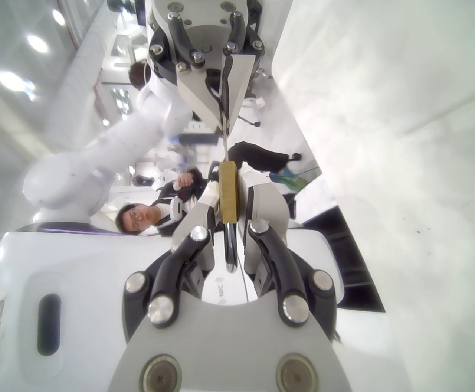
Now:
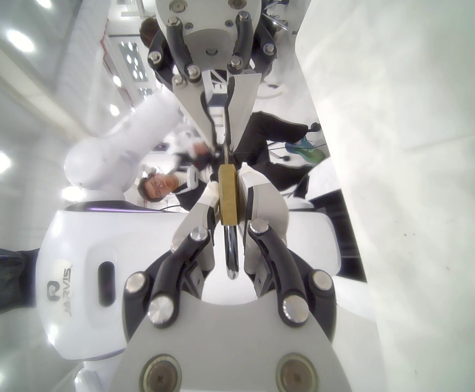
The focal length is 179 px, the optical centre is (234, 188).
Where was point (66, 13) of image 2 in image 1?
[61, 59]
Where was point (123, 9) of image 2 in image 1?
[116, 60]
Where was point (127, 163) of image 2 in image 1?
[99, 184]
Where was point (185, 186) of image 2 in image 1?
[168, 218]
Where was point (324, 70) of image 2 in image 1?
[302, 83]
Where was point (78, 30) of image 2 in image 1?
[71, 76]
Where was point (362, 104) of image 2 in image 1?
[343, 104]
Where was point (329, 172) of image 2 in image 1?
[317, 194]
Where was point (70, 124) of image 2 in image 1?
hidden
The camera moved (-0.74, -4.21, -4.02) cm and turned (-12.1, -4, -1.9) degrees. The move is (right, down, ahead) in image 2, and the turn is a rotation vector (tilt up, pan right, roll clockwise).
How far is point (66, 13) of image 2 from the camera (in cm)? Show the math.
In image 1: (61, 59)
Lens distortion: too large to triangulate
Depth ≈ 278.4 cm
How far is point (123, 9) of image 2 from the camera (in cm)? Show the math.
In image 1: (116, 60)
Lens distortion: too large to triangulate
Depth ≈ 328.9 cm
